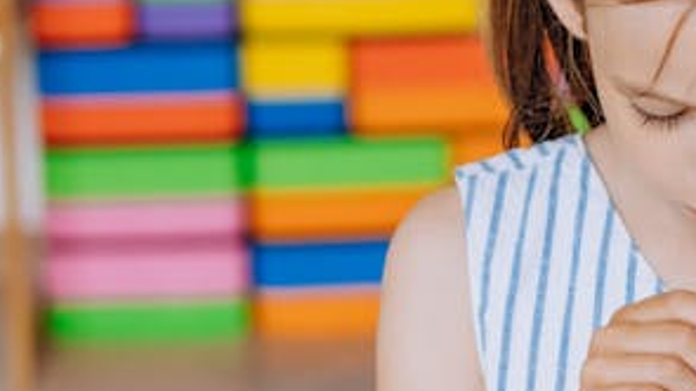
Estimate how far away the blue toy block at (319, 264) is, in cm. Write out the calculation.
Endpoints: (252, 266), (384, 263)
Physical span ≈ 14.3 cm
Span in the image = √((384 − 252)² + (266 − 263)²) = 132 px
Focal length ≈ 3330 px
Distance from the camera = focal length × physical span ÷ span in the image = 3330 × 14.3 ÷ 132 = 360.8 cm
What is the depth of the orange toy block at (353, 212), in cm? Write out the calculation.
Endpoints: (249, 196), (436, 189)
Physical span ≈ 20.1 cm
Span in the image = √((436 − 249)² + (196 − 189)²) = 187 px
Distance from the camera = focal length × physical span ÷ span in the image = 3330 × 20.1 ÷ 187 = 357.9 cm
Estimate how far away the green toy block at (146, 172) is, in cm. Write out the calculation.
Endpoints: (43, 177), (248, 171)
Physical span ≈ 22.0 cm
Span in the image = √((248 − 43)² + (177 − 171)²) = 205 px
Distance from the camera = focal length × physical span ÷ span in the image = 3330 × 22.0 ÷ 205 = 357.4 cm
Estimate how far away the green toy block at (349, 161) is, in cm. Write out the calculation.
Endpoints: (250, 166), (448, 161)
Physical span ≈ 21.3 cm
Span in the image = √((448 − 250)² + (166 − 161)²) = 198 px
Distance from the camera = focal length × physical span ÷ span in the image = 3330 × 21.3 ÷ 198 = 358.2 cm
